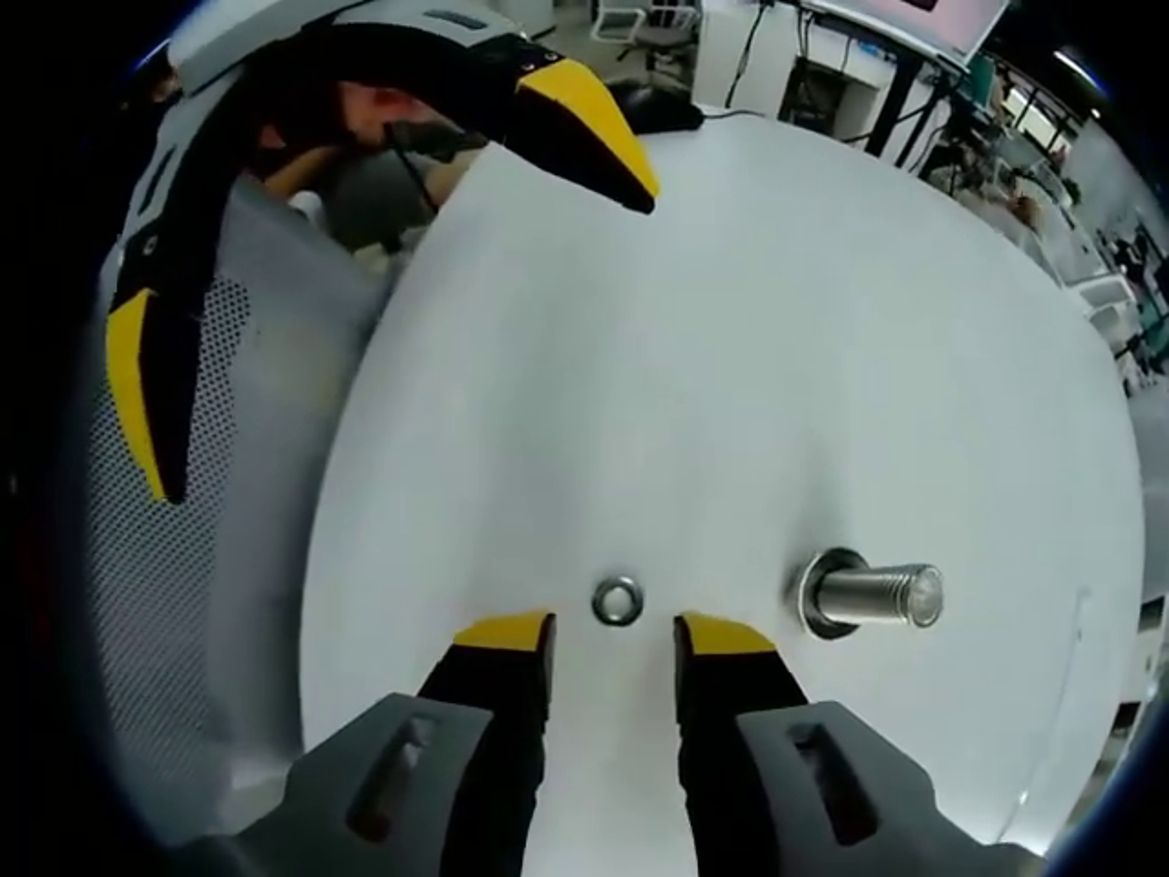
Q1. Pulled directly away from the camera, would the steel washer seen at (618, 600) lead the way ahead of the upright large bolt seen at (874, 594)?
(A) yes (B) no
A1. (A) yes

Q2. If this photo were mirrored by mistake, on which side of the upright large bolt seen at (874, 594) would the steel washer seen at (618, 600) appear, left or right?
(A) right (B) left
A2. (A) right

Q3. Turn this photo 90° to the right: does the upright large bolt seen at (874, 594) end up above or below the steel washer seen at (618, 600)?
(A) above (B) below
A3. (B) below

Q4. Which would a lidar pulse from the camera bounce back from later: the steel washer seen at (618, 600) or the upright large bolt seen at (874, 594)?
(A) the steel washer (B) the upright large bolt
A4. (A) the steel washer

